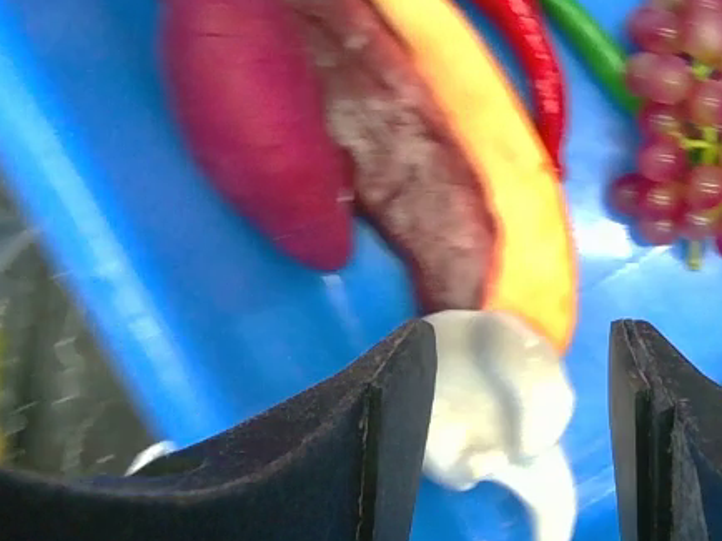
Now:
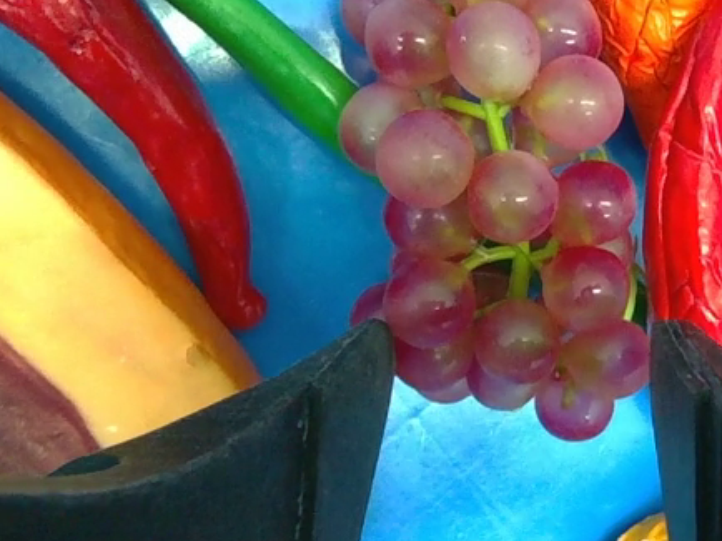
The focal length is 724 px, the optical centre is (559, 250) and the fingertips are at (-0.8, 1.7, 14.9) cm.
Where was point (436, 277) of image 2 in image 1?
[666, 143]
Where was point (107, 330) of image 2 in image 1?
[507, 146]
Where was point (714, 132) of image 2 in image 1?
out of view
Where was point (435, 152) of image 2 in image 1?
[672, 75]
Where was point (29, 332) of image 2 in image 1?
[475, 142]
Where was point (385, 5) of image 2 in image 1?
[653, 18]
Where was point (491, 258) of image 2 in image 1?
[694, 145]
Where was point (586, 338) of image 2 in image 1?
out of view
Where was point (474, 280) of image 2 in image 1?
[687, 149]
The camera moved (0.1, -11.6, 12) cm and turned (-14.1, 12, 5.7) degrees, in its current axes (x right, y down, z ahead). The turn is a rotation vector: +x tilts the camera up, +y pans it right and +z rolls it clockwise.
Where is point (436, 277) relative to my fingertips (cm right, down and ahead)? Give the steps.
Same point in image 1: (666, 143)
Lens distortion: small
Corrected for the turn = (666, 143) rotated by (14.1, -12, -5.7) degrees = (494, -52)
Shift in y = -52 - 277 = -329 px
Pixels from centre = -52 - 250 = -302 px
Depth = (focal length * move down - pixels from centre * move ahead) / shift = (724 * (-11.6) - (-302) * 12) / (-329) = (-8398.4 - (-3624)) / (-329) = -4774.4 / (-329) = 14.5 cm
Right of the camera = (x - centre x) * depth / focal length = (436 - 559) * 14.5 / 724 = -2.5 cm
Down from the camera = (y - centre y) * depth / focal length = (277 - 250) * 14.5 / 724 = 0.5 cm
Offset = (right, down, depth) - fingertips = (-2.5, 0.5, 14.5) - (-0.8, 1.7, 14.9) = (-1.7, -1.2, -0.4) cm
Would closing now pinch that exact spot? maybe
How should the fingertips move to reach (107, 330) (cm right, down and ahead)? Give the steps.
Same point in image 1: (507, 146)
Lens distortion: small
Corrected for the turn = (507, 146) rotated by (14.1, -12, -5.7) degrees = (319, -41)
Shift in y = -41 - 330 = -371 px
Pixels from centre = -41 - 250 = -291 px
Depth = (focal length * move down - pixels from centre * move ahead) / shift = (724 * (-11.6) - (-291) * 12) / (-371) = (-8398.4 - (-3492)) / (-371) = -4906.4 / (-371) = 13.2 cm
Right of the camera ~ -8.4 cm
Down from the camera ~ 1.5 cm
Offset = (right, down, depth) - fingertips = (-8.4, 1.5, 13.2) - (-0.8, 1.7, 14.9) = (-7.6, -0.2, -1.7) cm
Would closing now pinch that exact spot? no
